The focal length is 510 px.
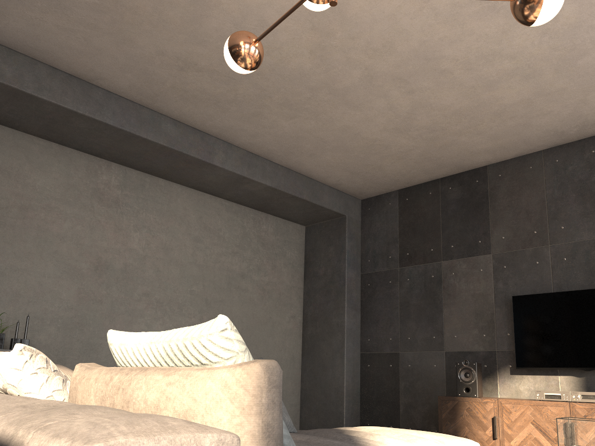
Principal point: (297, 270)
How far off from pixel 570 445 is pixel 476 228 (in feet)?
12.6

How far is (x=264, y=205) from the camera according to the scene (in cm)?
633

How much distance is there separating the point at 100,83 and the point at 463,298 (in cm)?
415

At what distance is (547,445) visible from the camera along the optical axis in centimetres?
429

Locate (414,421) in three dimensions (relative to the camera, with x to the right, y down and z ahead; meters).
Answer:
(1.31, 1.71, 5.78)

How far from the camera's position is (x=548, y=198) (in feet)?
16.9

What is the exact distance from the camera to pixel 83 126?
446cm

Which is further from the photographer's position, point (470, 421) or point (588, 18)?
point (470, 421)

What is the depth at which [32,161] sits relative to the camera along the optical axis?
4.63 meters

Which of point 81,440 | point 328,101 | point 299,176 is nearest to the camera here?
point 81,440

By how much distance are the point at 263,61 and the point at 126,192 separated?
2.13 meters

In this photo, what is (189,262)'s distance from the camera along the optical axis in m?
5.70

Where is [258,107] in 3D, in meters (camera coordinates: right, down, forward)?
(-0.35, -1.47, 4.64)

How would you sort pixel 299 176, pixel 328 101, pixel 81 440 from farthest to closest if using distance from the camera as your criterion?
pixel 299 176, pixel 328 101, pixel 81 440

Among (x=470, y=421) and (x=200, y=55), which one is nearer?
(x=200, y=55)

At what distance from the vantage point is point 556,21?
11.2 ft

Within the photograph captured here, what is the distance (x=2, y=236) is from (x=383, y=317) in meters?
4.16

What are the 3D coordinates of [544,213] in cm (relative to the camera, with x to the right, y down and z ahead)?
(248, -56, 515)

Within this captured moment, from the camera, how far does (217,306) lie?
19.3 ft

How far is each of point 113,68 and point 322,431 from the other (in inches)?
128

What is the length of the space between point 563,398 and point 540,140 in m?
2.49

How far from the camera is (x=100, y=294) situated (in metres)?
4.93

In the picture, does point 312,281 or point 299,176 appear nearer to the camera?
point 299,176
